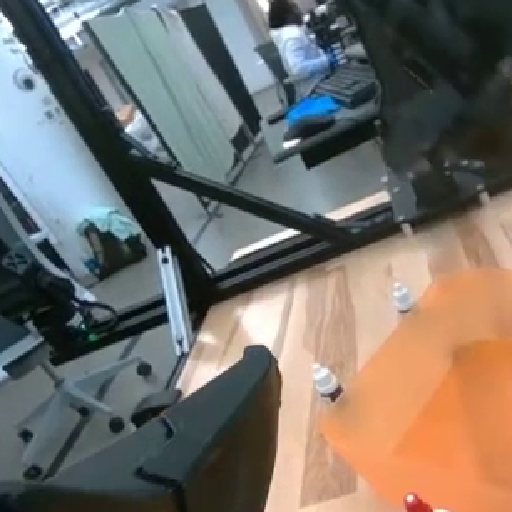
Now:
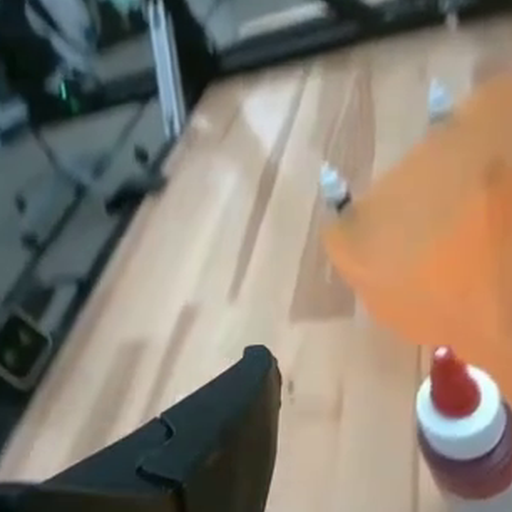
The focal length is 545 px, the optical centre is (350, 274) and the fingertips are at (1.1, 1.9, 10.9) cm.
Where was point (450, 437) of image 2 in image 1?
out of view
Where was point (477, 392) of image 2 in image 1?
out of view
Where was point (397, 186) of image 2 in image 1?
[379, 372]
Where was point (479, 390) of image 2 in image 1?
out of view
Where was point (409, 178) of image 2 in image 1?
[387, 364]
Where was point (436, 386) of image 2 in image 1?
out of view
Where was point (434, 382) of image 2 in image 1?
out of view
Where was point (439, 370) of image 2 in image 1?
out of view
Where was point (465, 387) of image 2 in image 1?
out of view
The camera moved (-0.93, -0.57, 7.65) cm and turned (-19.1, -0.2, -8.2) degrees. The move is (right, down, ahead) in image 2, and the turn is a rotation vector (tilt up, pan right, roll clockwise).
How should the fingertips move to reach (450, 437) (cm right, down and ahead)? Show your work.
Same point in image 1: out of view, so can't triangulate
Estimated depth ≈ 16.5 cm
Right of the camera = (x − centre x) × depth ÷ focal length = (450 − 350) × 16.5 ÷ 545 = 3.0 cm
Down from the camera = (y − centre y) × depth ÷ focal length = (437 − 274) × 16.5 ÷ 545 = 4.9 cm
From the fingertips = (right, down, depth) − fingertips = (3.0, 4.9, 16.5) − (1.1, 1.9, 10.9) = (1.9, 3.0, 5.6) cm
Would the fingertips close on that exact spot? no
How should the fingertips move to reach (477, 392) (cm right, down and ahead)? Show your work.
Same point in image 1: out of view, so can't triangulate
Estimated depth ≈ 16.5 cm
Right of the camera = (x − centre x) × depth ÷ focal length = (477 − 350) × 16.5 ÷ 545 = 3.8 cm
Down from the camera = (y − centre y) × depth ÷ focal length = (392 − 274) × 16.5 ÷ 545 = 3.6 cm
From the fingertips = (right, down, depth) − fingertips = (3.8, 3.6, 16.5) − (1.1, 1.9, 10.9) = (2.7, 1.7, 5.6) cm
Would the fingertips close on that exact spot? no
